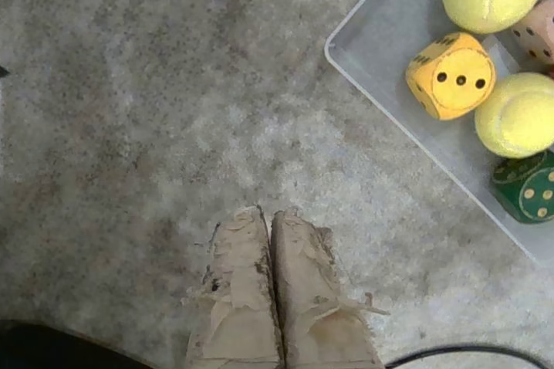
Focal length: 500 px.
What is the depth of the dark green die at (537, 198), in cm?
41.0
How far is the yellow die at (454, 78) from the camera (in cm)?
38.3
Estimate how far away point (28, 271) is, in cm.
50.6
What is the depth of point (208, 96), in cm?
43.0
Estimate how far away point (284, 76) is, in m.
0.421
